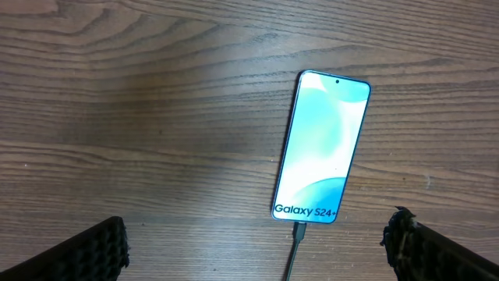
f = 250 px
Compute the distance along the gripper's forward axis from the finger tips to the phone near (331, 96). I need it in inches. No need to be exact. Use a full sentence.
Looking down the gripper's axis, the fingertips are behind the phone near (331, 96) by 7 inches.
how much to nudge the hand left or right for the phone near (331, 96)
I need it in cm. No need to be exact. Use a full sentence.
Measured sideways from the fingers, the position of the phone near (331, 96) is 8 centimetres to the right.
